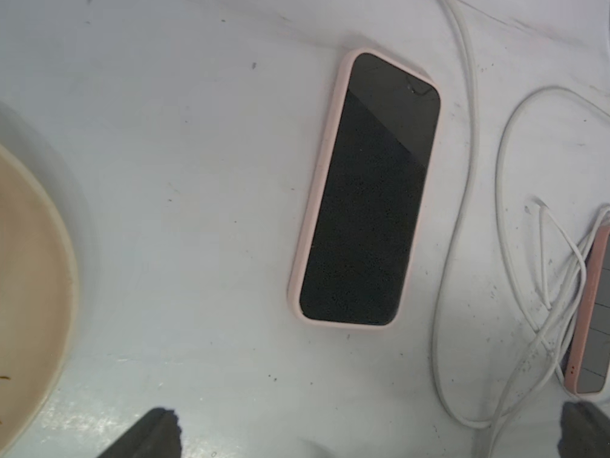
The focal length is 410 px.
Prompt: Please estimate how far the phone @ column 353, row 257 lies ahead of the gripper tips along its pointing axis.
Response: 138 mm

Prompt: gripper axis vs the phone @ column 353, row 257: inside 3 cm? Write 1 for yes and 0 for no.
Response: 0

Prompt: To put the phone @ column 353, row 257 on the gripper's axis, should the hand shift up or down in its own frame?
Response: down

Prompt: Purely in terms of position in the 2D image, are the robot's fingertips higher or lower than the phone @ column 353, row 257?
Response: lower

